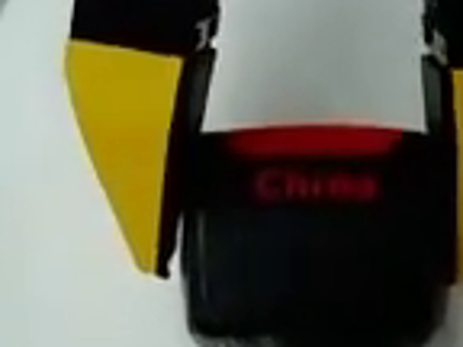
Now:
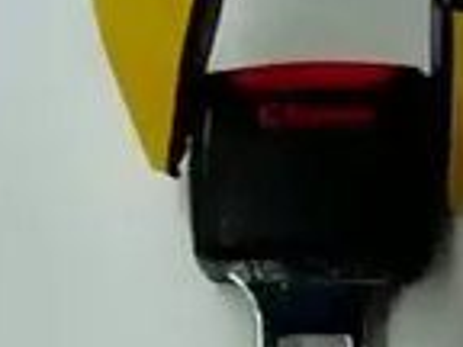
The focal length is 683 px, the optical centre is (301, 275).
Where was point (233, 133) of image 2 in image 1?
moved
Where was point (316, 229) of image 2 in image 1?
moved
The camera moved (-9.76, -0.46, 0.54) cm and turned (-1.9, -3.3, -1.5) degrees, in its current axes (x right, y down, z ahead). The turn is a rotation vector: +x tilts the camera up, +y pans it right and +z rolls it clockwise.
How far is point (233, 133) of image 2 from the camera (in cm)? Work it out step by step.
Same point in image 1: it moved, so can't triangulate
Depth by eye ≈ 13.4 cm
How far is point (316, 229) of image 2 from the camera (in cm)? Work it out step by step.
Same point in image 1: it moved, so can't triangulate
Depth by eye ≈ 13.1 cm
